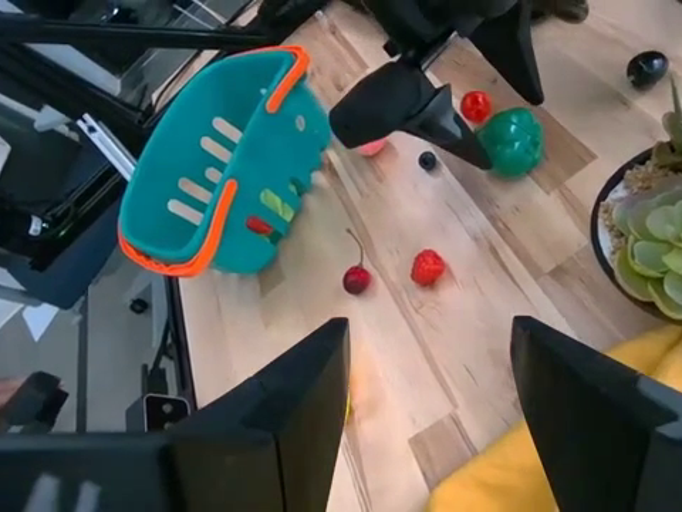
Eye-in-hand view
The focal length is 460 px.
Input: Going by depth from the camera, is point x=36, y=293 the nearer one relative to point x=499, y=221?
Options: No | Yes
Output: No
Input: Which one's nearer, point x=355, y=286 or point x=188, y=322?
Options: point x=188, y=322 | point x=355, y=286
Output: point x=355, y=286
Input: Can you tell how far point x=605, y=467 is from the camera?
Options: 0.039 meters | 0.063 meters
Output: 0.063 meters
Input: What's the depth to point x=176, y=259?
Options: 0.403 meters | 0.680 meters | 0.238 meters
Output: 0.403 meters
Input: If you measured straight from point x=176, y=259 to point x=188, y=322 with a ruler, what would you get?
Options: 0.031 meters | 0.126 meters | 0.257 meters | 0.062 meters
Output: 0.126 meters
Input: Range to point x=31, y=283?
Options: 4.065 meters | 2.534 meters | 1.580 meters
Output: 1.580 meters
